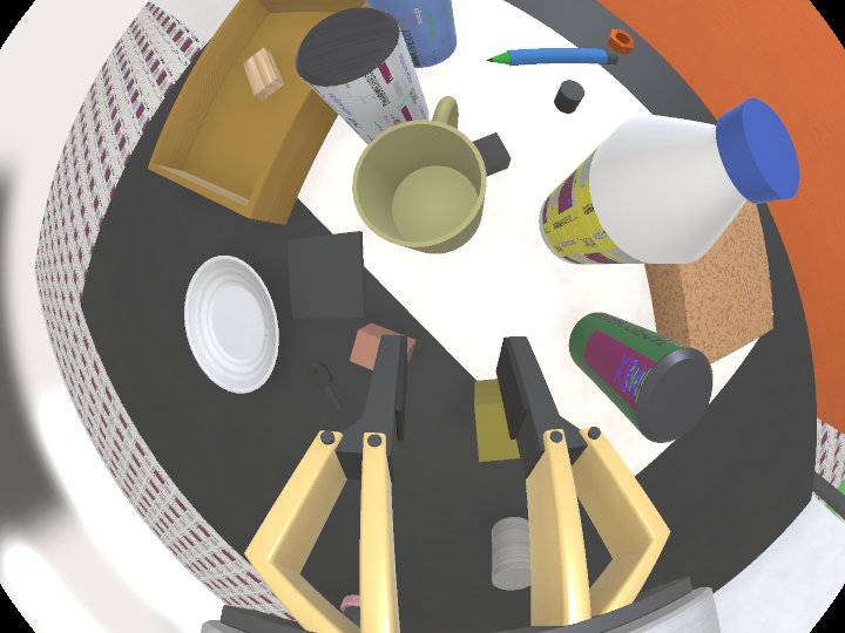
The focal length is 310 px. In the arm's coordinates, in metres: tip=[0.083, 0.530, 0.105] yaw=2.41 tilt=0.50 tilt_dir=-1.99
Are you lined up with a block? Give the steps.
Block: pixel (370, 345)
Where the gripper would land: (463, 315)
Error right in the image ~ -0.071 m
Error up in the image ~ -0.022 m
Image right, in the arm's axes = (cos(yaw), sin(yaw)) = (cos(2.41), sin(2.41)) = (-0.744, 0.668)
Image up, in the arm's axes = (-sin(yaw), cos(yaw)) = (-0.668, -0.744)
Move = error right * image right + error up * image up = -0.071 * (-0.744, 0.668) + (-0.022) * (-0.668, -0.744) = (0.068, -0.031) m
New position = tip + move = (0.083, 0.530) + (0.068, -0.031) = (0.151, 0.499) m
Length of the move = sqrt(0.068**2 + (-0.031)**2) = 0.075 m
Lined up (within 0.02 m)? 0.075 >= 0.02, so no
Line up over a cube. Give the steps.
Cube: pixel (493, 154)
Where the gripper would land: (463, 315)
Error right in the image ~ 0.022 m
Error up in the image ~ 0.130 m
Image right, in the arm's axes = (cos(yaw), sin(yaw)) = (cos(2.41), sin(2.41)) = (-0.744, 0.668)
Image up, in the arm's axes = (-sin(yaw), cos(yaw)) = (-0.668, -0.744)
Move = error right * image right + error up * image up = 0.022 * (-0.744, 0.668) + 0.130 * (-0.668, -0.744) = (-0.103, -0.082) m
New position = tip + move = (0.083, 0.530) + (-0.103, -0.082) = (-0.020, 0.448) m
Length of the move = sqrt((-0.103)**2 + (-0.082)**2) = 0.132 m
Lined up to begin with (within 0.02 m)? 0.132 >= 0.02, so no
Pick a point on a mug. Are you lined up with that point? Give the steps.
Mug: pixel (421, 183)
Where the gripper would land: (463, 315)
Error right in the image ~ -0.037 m
Error up in the image ~ 0.111 m
Image right, in the arm's axes = (cos(yaw), sin(yaw)) = (cos(2.41), sin(2.41)) = (-0.744, 0.668)
Image up, in the arm's axes = (-sin(yaw), cos(yaw)) = (-0.668, -0.744)
Move = error right * image right + error up * image up = -0.037 * (-0.744, 0.668) + 0.111 * (-0.668, -0.744) = (-0.047, -0.107) m
New position = tip + move = (0.083, 0.530) + (-0.047, -0.107) = (0.036, 0.423) m
Length of the move = sqrt((-0.047)**2 + (-0.107)**2) = 0.117 m
Lined up (within 0.02 m)? 0.117 >= 0.02, so no
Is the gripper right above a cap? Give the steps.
Cap: pixel (568, 96)
Where the gripper would land: (463, 315)
Error right in the image ~ 0.087 m
Error up in the image ~ 0.189 m
Image right, in the arm's axes = (cos(yaw), sin(yaw)) = (cos(2.41), sin(2.41)) = (-0.744, 0.668)
Image up, in the arm's axes = (-sin(yaw), cos(yaw)) = (-0.668, -0.744)
Move = error right * image right + error up * image up = 0.087 * (-0.744, 0.668) + 0.189 * (-0.668, -0.744) = (-0.191, -0.082) m
New position = tip + move = (0.083, 0.530) + (-0.191, -0.082) = (-0.108, 0.448) m
Length of the move = sqrt((-0.191)**2 + (-0.082)**2) = 0.208 m
Lined up (within 0.02 m)? 0.208 >= 0.02, so no
